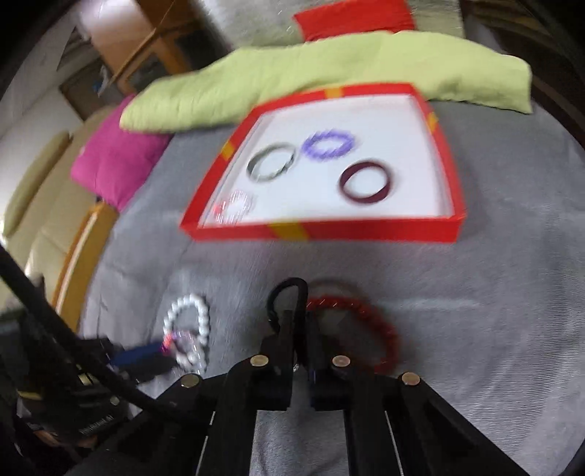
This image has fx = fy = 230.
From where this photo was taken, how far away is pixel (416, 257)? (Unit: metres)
0.143 meters

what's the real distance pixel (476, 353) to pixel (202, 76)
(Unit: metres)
0.666 meters

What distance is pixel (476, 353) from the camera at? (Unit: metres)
0.097 meters

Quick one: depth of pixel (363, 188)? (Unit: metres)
0.182 meters

